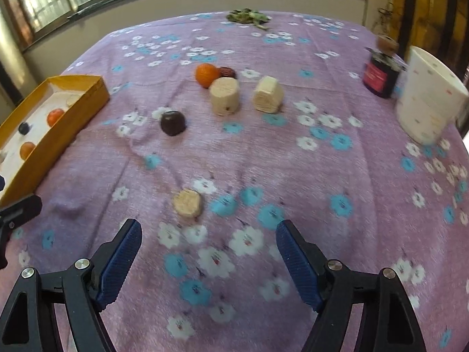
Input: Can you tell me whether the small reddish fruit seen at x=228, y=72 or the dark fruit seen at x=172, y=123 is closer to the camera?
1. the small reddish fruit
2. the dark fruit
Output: 2.
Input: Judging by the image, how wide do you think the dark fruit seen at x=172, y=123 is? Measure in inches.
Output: 1.1 inches
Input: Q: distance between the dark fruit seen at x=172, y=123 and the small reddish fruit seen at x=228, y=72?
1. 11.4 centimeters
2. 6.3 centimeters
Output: 1.
